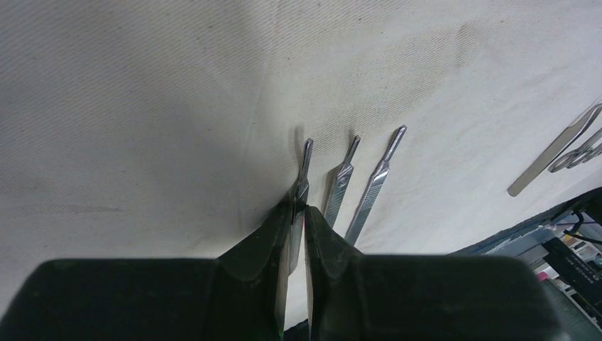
Question: Answer this for the image: the spot at pixel 107,141 closer to the camera than the spot at pixel 478,20?
Answer: yep

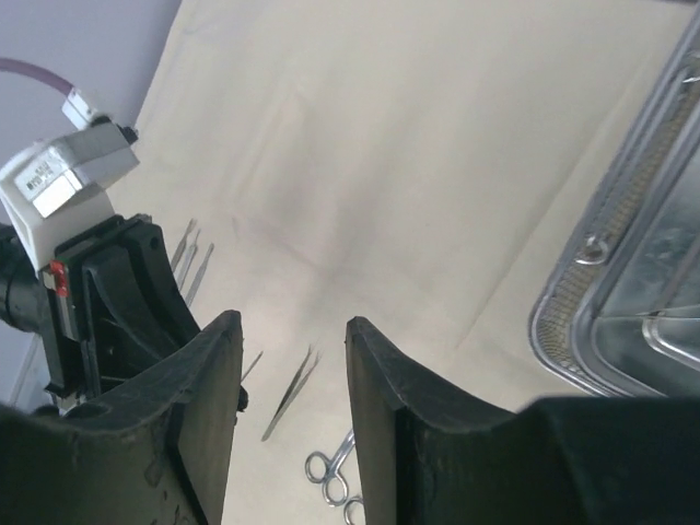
Question: Answer this for the image: the spot at pixel 393,163 closer to the camera than the spot at pixel 295,66?
Answer: yep

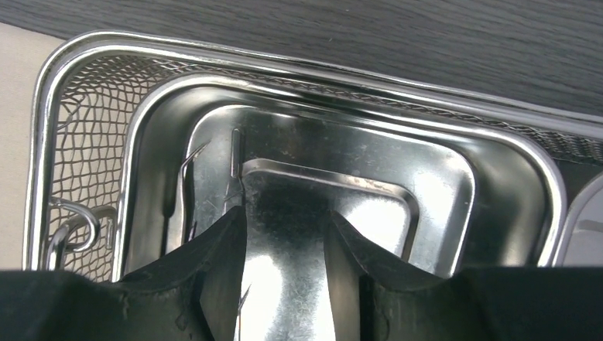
Question: Answer this for the image: the spot at pixel 56,223 closer to the camera than the spot at pixel 506,25?
Answer: yep

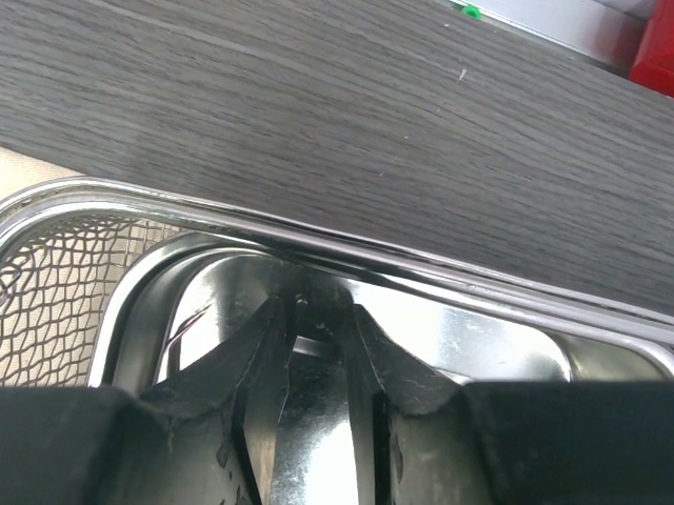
Question: Answer this for the image: the spot at pixel 414,229 closer to the camera than the spot at pixel 3,262?
Answer: nope

